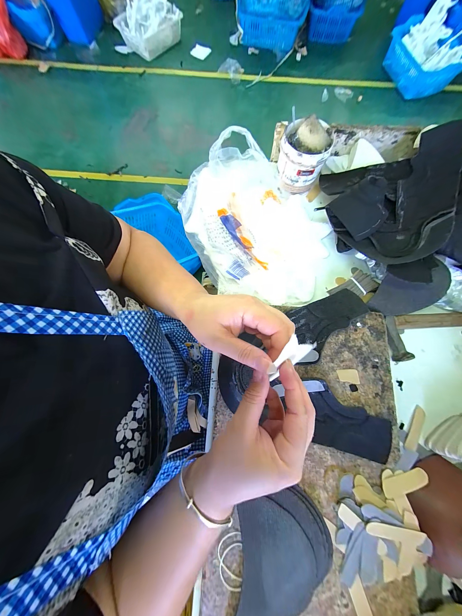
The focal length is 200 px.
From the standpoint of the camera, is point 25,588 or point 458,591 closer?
point 25,588

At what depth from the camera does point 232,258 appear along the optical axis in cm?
37.7

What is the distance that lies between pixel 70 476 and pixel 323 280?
0.44 meters

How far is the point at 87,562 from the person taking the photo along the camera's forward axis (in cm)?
14.9

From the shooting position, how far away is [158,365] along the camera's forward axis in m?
0.23

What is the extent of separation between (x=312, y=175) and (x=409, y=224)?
200 mm

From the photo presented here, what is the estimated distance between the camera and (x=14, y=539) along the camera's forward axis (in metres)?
0.12

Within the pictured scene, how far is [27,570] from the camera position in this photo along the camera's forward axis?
0.12 meters

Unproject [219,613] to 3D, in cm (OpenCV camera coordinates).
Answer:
(-1.5, 40.7, 26.4)

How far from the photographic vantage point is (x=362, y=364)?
1.130ft

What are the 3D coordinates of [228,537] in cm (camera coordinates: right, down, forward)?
(-0.3, 32.7, 28.4)

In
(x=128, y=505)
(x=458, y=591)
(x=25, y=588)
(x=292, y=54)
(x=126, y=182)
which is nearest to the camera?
(x=25, y=588)

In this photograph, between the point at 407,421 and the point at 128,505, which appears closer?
the point at 128,505

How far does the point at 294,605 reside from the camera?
0.26 meters

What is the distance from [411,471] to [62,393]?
475 millimetres

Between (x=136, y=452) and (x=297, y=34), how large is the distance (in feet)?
9.86

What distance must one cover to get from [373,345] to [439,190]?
0.30 meters

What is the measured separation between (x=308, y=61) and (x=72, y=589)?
306.8 cm

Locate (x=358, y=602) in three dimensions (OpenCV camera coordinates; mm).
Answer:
(173, 399, 269)

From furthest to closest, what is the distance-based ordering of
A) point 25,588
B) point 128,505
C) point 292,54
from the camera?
point 292,54 > point 128,505 > point 25,588

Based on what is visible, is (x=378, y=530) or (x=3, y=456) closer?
(x=3, y=456)

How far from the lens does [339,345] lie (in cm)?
35.1

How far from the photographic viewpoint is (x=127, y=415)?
0.19 m
